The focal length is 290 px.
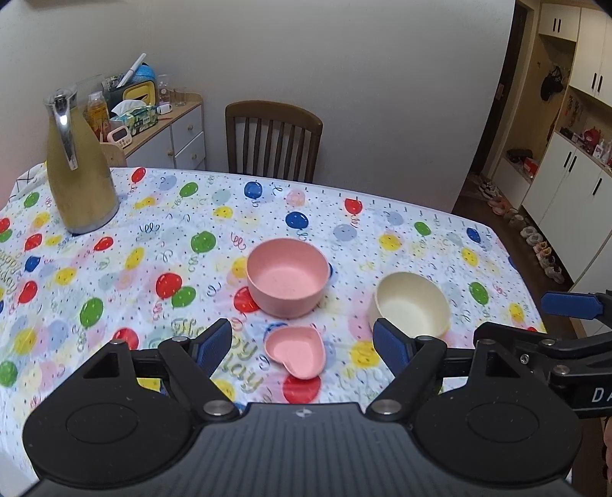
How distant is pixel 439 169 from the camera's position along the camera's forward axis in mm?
1215

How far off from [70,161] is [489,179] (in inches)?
130.11

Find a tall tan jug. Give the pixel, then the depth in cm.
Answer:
[78, 168], 37.7 cm

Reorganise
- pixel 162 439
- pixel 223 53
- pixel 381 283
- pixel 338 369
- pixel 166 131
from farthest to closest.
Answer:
1. pixel 223 53
2. pixel 166 131
3. pixel 381 283
4. pixel 338 369
5. pixel 162 439

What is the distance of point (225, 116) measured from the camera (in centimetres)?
114.5

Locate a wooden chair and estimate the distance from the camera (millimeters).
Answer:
(272,139), 1186 millimeters

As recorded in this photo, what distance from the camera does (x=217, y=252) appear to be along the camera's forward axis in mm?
457

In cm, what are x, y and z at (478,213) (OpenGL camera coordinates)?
(153.5, 36.2, -214.4)

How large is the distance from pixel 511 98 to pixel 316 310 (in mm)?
3137

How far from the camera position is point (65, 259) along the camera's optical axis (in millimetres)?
390

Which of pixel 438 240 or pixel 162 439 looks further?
pixel 438 240

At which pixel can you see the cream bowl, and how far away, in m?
[411, 309], 0.410 m

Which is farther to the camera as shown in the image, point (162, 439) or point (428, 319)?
point (428, 319)

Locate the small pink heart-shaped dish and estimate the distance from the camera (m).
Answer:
(295, 351), 0.345 m

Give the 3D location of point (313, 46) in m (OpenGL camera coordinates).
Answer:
(0.041, 0.821, -0.911)

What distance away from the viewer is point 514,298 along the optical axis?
44.7 cm

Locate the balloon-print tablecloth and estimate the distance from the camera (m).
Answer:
(114,267), 0.404 m

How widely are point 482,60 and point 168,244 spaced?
52.14 inches

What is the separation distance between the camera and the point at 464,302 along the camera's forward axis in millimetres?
431

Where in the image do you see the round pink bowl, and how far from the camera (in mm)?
(287, 276), 424 mm

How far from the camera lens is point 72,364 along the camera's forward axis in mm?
274

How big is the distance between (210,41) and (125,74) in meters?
0.385

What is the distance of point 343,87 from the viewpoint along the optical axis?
1.019 m
